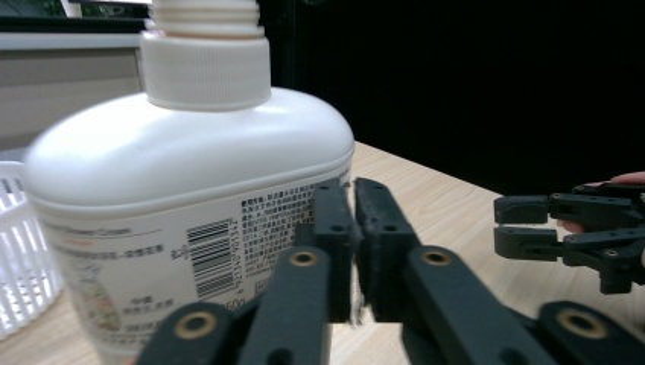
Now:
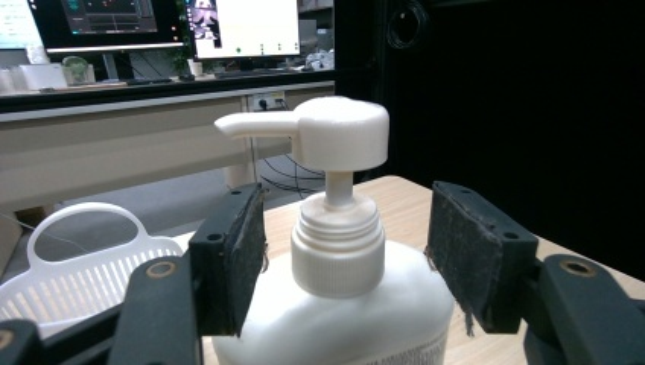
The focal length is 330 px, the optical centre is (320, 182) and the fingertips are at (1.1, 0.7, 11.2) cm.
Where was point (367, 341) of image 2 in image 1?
[245, 164]
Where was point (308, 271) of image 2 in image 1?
[163, 74]
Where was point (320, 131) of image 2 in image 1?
out of view
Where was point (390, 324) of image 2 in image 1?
[275, 147]
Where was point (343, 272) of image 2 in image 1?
[210, 69]
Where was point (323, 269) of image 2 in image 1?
[182, 64]
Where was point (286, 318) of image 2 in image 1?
[134, 136]
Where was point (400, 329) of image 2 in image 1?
[287, 153]
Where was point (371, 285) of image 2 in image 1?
[252, 101]
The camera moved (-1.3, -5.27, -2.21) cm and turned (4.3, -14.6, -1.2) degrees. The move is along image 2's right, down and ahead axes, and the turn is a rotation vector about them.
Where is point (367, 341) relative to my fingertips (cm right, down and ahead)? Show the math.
Same point in image 1: (245, 164)
Lens distortion: small
Without the rotation = (245, 164) rotated by (-4.3, 14.6, 1.2) degrees = (331, 188)
Shift in y = 188 - 341 = -153 px
Pixels from centre = 188 - 182 = 6 px
Depth = (focal length * move down - pixels from centre * move ahead) / shift = (330 * (-5.27) - 6 * (-2.21)) / (-153) = (-1739.1 - (-13.26)) / (-153) = -1725.84 / (-153) = 11.3 cm
Right of the camera = (x - centre x) * depth / focal length = (367 - 320) * 11.3 / 330 = 1.6 cm
Down from the camera = (y - centre y) * depth / focal length = (341 - 182) * 11.3 / 330 = 5.4 cm
Offset = (right, down, depth) - fingertips = (1.6, 5.4, 11.3) - (1.1, 0.7, 11.2) = (0.5, 4.7, 0.1) cm
Between the fingers? no
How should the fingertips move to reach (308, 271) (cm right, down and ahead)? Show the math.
Same point in image 1: (163, 74)
Lens distortion: small
Without the rotation = (163, 74) rotated by (-4.3, 14.6, 1.2) degrees = (261, 106)
Shift in y = 106 - 271 = -165 px
Pixels from centre = 106 - 182 = -76 px
Depth = (focal length * move down - pixels from centre * move ahead) / shift = (330 * (-5.27) - (-76) * (-2.21)) / (-165) = (-1739.1 - 167.96) / (-165) = -1907.06 / (-165) = 11.6 cm
Right of the camera = (x - centre x) * depth / focal length = (308 - 320) * 11.6 / 330 = -0.4 cm
Down from the camera = (y - centre y) * depth / focal length = (271 - 182) * 11.6 / 330 = 3.1 cm
Offset = (right, down, depth) - fingertips = (-0.4, 3.1, 11.6) - (1.1, 0.7, 11.2) = (-1.5, 2.4, 0.4) cm
Between the fingers? no
